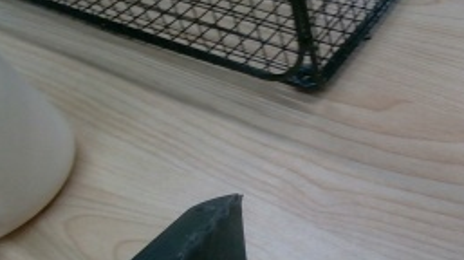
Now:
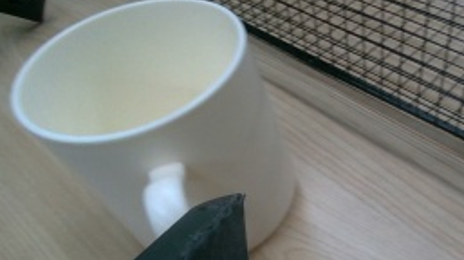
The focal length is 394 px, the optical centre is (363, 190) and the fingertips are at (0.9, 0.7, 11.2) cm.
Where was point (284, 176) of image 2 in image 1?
[59, 146]
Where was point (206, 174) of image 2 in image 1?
out of view
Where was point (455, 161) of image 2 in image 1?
[256, 102]
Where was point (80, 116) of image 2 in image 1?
out of view
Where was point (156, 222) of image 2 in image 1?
out of view
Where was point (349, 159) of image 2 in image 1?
[144, 118]
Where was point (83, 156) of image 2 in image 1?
out of view
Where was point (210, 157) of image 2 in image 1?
out of view
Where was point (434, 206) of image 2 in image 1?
[231, 148]
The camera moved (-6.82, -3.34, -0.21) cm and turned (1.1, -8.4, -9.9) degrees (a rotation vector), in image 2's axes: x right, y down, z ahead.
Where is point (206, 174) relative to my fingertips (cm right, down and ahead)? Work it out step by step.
Same point in image 1: out of view, so can't triangulate
Depth by eye ≈ 14.1 cm
Right of the camera = (x - centre x) · depth / focal length = (206 - 363) · 14.1 / 394 = -5.6 cm
Down from the camera = (y - centre y) · depth / focal length = (174 - 190) · 14.1 / 394 = -0.6 cm
From the fingertips = (right, down, depth) - fingertips = (-5.6, -0.6, 14.1) - (0.9, 0.7, 11.2) = (-6.5, -1.3, 2.9) cm
Would closing now pinch that exact spot? no
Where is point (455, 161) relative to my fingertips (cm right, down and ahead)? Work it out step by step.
Same point in image 1: (256, 102)
Lens distortion: small
With the camera's turn undone = (256, 102) rotated by (-1.1, 8.4, 9.9) degrees = (332, 100)
Parallax in x = 332 - 455 = -123 px
Pixels from centre = 332 - 363 = -31 px
Depth = (focal length · move right - pixels from centre · move ahead) / parallax = (394 · (-6.82) - (-31) · (-0.21)) / (-123) = (-2687.08 - 6.51) / (-123) = -2693.59 / (-123) = 21.9 cm
Right of the camera = (x - centre x) · depth / focal length = (455 - 363) · 21.9 / 394 = 5.1 cm
Down from the camera = (y - centre y) · depth / focal length = (161 - 190) · 21.9 / 394 = -1.6 cm
From the fingertips = (right, down, depth) - fingertips = (5.1, -1.6, 21.9) - (0.9, 0.7, 11.2) = (4.2, -2.3, 10.7) cm
Would closing now pinch that exact spot? no
